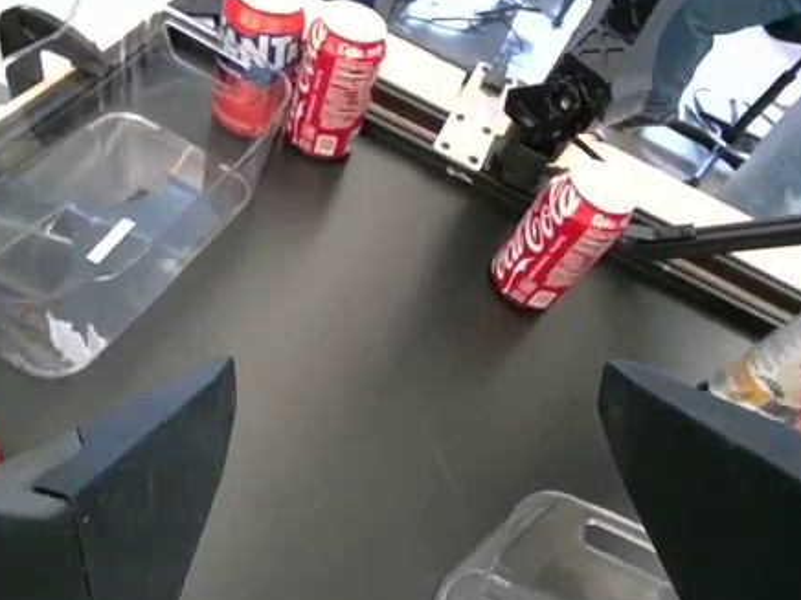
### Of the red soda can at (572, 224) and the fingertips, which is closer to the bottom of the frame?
the fingertips

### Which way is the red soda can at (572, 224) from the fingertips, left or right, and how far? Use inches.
right: 5.5 inches

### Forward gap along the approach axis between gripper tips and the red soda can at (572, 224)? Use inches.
12.6 inches

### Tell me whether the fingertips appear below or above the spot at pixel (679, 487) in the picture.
above

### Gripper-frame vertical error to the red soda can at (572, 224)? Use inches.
down: 1.9 inches

